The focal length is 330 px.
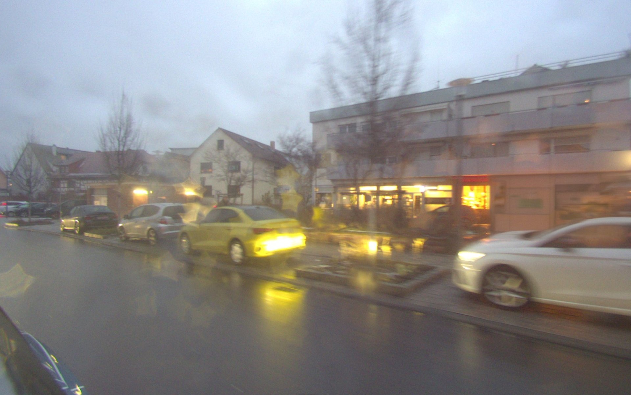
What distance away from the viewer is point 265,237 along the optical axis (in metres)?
7.64

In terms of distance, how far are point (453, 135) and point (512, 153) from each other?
4.13 meters

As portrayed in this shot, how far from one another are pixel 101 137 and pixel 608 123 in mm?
27789

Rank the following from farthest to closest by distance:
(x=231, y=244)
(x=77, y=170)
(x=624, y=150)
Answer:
1. (x=77, y=170)
2. (x=624, y=150)
3. (x=231, y=244)

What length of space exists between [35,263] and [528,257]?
11.0 metres

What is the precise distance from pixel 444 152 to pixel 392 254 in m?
18.7

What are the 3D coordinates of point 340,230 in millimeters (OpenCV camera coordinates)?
(1055, 1186, 11629)

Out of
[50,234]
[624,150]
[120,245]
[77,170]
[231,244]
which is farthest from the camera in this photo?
[77,170]

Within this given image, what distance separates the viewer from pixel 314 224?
13.2 m

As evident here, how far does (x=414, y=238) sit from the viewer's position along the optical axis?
9.67 m

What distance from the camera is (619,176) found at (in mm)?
18850

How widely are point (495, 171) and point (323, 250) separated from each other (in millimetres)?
17323

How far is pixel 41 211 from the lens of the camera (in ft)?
115

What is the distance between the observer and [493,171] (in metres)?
22.4

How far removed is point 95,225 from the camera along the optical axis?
16332 mm

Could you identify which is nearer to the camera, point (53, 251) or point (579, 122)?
point (53, 251)

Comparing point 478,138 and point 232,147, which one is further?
point 232,147

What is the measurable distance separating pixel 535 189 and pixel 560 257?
71.1 feet

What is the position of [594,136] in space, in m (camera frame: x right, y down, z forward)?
(17.74, -3.65, 20.48)

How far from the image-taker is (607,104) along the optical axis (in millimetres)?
19064

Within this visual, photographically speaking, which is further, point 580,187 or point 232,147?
point 232,147

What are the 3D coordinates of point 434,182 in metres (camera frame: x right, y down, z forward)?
(9.41, -1.02, 24.86)

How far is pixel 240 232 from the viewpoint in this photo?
7927mm
